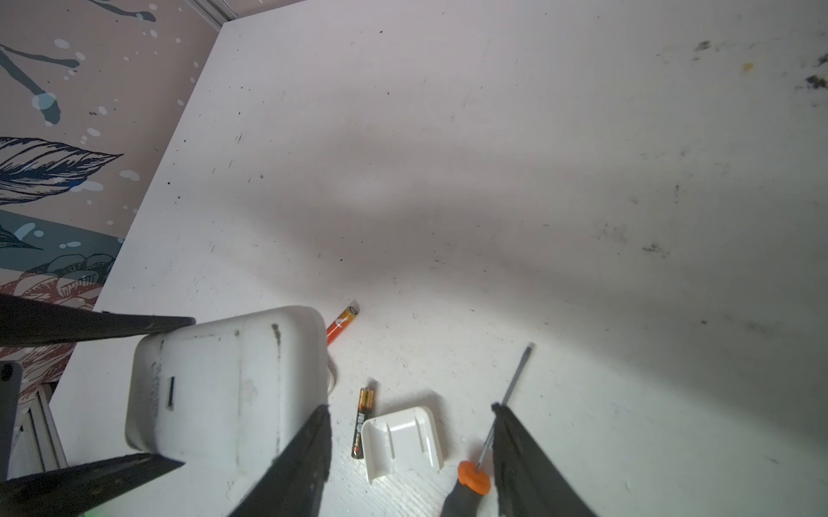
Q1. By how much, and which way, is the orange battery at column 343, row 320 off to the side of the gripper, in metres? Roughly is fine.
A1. With respect to the gripper tips, the lateral displacement of the orange battery at column 343, row 320 is 0.05 metres left.

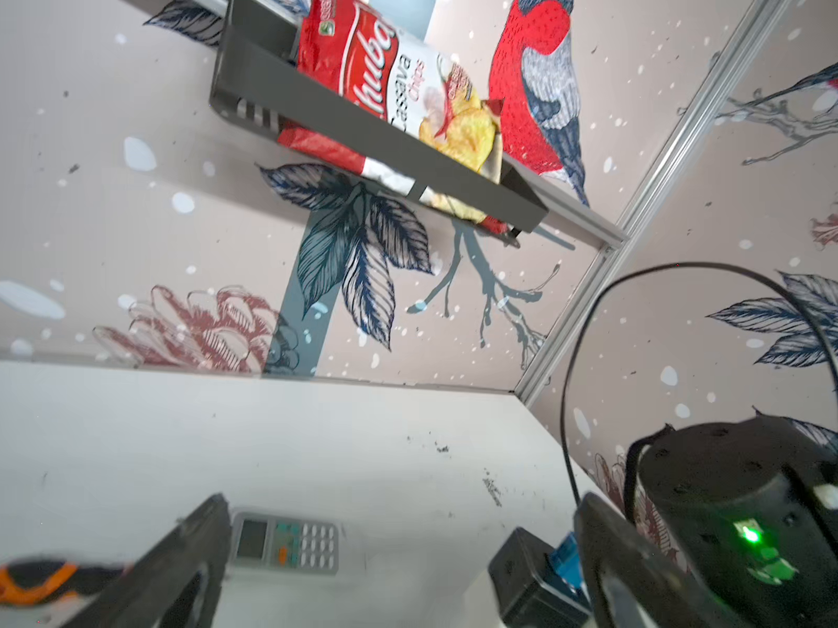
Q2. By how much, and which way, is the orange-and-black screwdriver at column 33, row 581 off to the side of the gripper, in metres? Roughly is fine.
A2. With respect to the gripper tips, the lateral displacement of the orange-and-black screwdriver at column 33, row 581 is 0.25 metres left.

